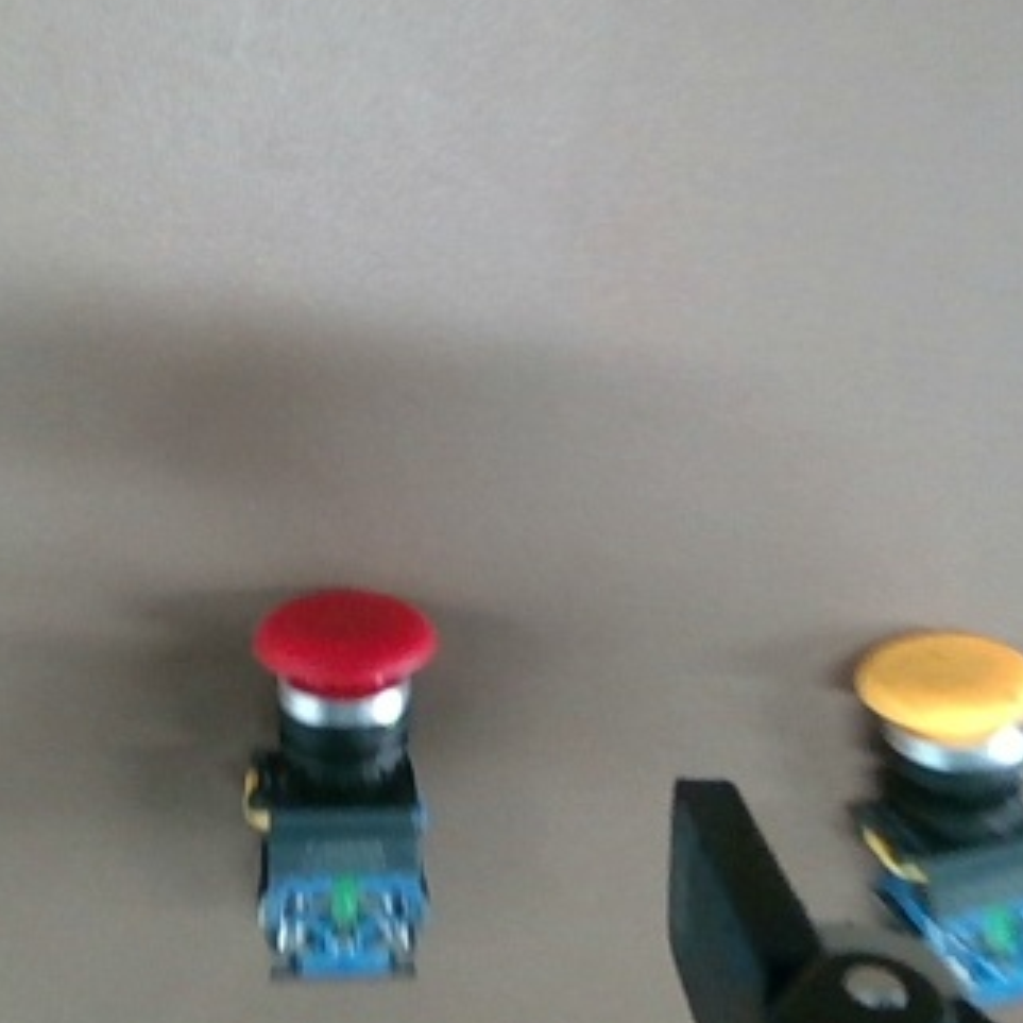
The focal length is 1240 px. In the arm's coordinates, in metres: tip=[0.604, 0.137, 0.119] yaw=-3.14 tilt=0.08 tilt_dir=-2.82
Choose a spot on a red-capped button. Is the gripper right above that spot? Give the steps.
Red-capped button: at (342, 645)
Spot straight below the gripper: (309, 574)
Offset right in the picture ≈ 0.007 m
Offset up in the picture ≈ -0.010 m
Picture right, in the arm's axes = (cos(yaw), sin(yaw)) = (cos(-3.14), sin(-3.14)) = (-1.000, -0.002)
Picture up, in the arm's axes = (-sin(yaw), cos(yaw)) = (0.002, -1.000)
Move = offset right × picture right + offset up × picture up = 0.007 × (-1.000, -0.002) + (-0.010) × (0.002, -1.000) = (-0.007, 0.010) m
Goal = tip + move = (0.604, 0.137) + (-0.007, 0.010) = (0.597, 0.147) m
Distance to move = √((-0.007)² + 0.010²) = 0.012 m
Lined up (within 0.02 m)? 0.012 < 0.02, so yes
